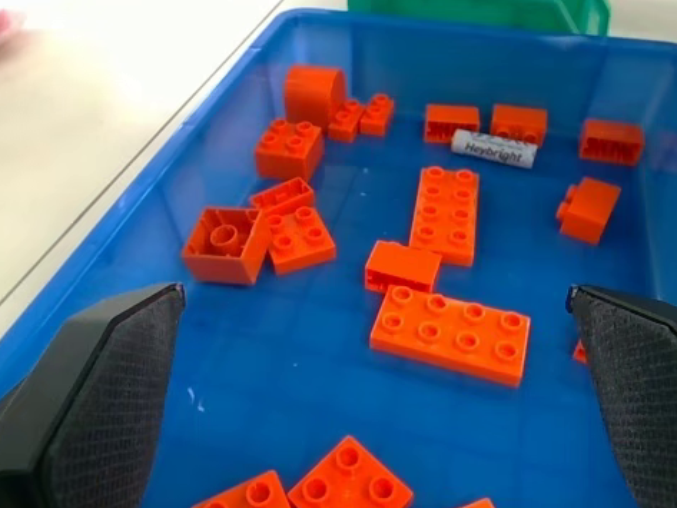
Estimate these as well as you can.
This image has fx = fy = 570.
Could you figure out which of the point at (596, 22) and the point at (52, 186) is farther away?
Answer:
The point at (596, 22)
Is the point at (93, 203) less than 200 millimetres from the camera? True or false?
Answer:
False
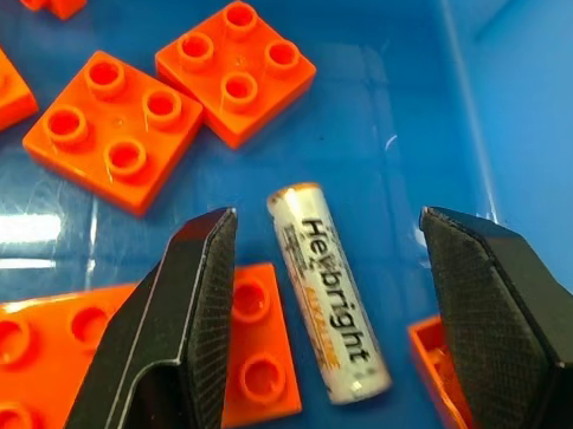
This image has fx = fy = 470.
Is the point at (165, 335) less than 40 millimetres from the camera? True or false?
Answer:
False
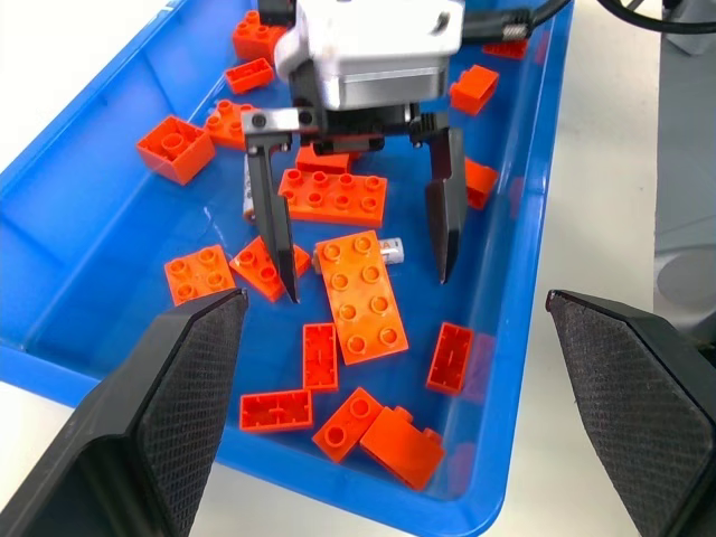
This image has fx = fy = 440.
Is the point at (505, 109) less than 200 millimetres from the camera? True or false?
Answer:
False
